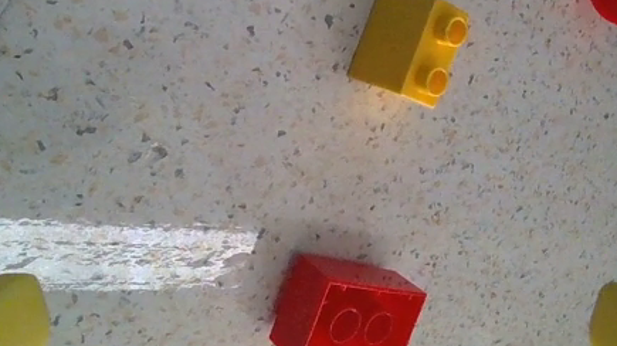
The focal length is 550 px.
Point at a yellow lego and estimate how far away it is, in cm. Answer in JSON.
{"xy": [414, 34], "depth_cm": 16.8}
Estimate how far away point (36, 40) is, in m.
0.138
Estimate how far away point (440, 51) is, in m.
0.169
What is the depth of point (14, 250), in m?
0.147
